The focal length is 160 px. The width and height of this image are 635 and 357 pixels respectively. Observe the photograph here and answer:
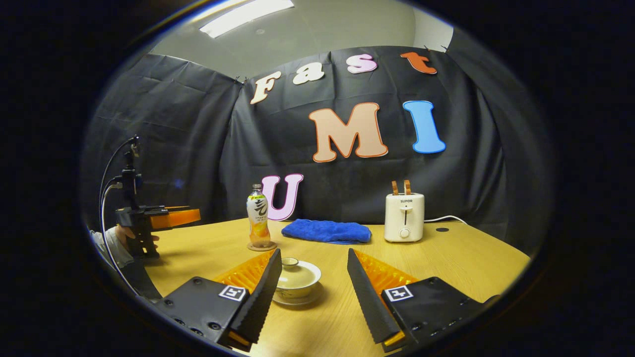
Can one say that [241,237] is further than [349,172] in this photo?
No

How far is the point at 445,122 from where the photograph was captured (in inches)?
21.67

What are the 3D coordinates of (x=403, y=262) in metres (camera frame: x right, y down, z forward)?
(0.203, 0.216, 0.299)

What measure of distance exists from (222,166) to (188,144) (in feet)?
1.233

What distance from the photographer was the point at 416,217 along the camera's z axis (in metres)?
0.409

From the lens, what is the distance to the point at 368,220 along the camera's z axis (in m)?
0.753

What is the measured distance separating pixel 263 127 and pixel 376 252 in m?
1.111

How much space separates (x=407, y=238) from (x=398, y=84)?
2.938ft

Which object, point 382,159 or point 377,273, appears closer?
point 377,273

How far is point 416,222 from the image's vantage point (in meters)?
0.407

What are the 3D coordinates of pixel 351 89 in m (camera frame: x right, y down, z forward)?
(0.196, -0.637, 0.784)

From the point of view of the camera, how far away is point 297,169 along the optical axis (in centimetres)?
91.2

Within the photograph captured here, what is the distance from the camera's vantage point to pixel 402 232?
0.418 m

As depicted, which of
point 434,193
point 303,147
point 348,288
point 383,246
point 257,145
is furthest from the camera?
point 257,145

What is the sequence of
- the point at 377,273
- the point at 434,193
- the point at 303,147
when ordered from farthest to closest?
the point at 303,147 > the point at 434,193 > the point at 377,273

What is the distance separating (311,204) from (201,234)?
0.601 metres

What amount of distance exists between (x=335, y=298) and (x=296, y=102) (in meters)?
1.108

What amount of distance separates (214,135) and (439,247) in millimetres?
1549

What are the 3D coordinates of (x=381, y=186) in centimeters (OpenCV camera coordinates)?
(30.4, 1.7, 72.5)

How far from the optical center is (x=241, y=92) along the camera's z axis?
118.9 centimetres

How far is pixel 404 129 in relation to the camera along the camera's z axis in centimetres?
66.5

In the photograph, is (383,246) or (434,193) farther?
(434,193)

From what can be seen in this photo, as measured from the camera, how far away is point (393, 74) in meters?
0.664
